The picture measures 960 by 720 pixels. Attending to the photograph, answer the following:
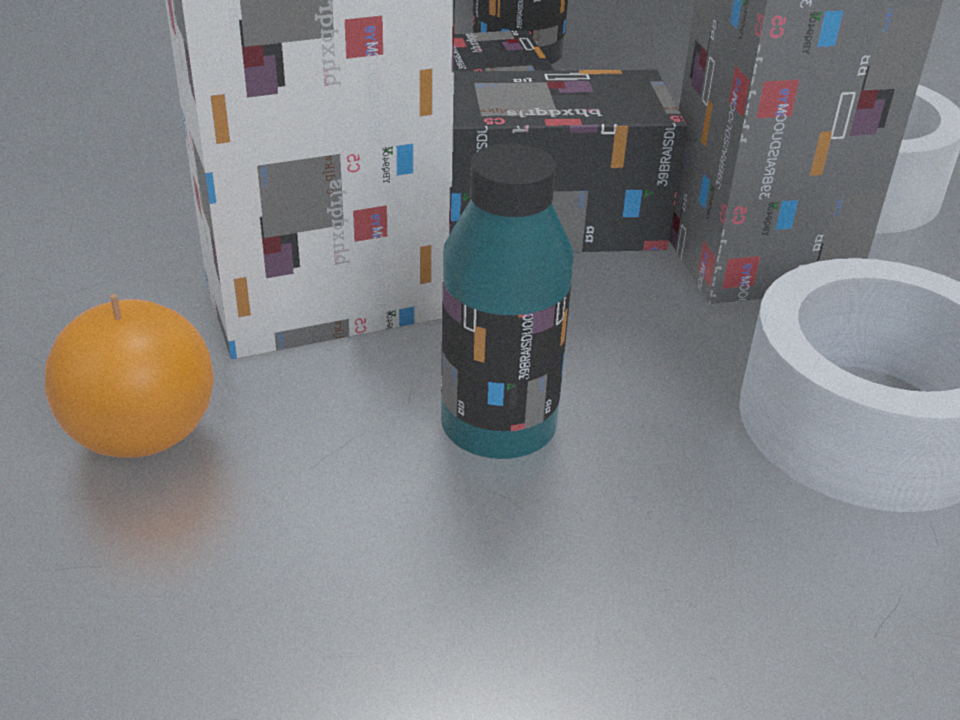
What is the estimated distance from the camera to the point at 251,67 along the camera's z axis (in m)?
0.413

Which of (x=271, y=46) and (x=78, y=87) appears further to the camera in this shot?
(x=78, y=87)

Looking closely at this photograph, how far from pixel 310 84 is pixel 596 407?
0.580ft

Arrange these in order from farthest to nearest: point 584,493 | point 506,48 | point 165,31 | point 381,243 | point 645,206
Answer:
point 165,31, point 506,48, point 645,206, point 381,243, point 584,493

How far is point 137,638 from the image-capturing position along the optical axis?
36.9 centimetres

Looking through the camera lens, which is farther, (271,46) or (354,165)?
(354,165)

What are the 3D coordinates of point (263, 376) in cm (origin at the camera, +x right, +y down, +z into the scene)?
(-9.4, 0.7, 48.0)

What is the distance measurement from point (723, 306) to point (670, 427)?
97mm

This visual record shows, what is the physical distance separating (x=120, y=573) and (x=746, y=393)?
0.840ft

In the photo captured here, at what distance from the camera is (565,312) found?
0.417 meters

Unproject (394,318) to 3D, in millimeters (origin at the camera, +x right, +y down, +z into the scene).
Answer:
(-39, -19, 507)

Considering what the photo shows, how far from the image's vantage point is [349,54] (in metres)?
0.423

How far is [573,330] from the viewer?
1.686 ft

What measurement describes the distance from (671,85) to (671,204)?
211 millimetres

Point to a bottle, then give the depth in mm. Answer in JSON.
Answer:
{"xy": [505, 307], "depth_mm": 398}

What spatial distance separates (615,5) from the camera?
33.39 inches

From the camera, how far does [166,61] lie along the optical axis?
73.9 centimetres

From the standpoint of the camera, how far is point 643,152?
535mm
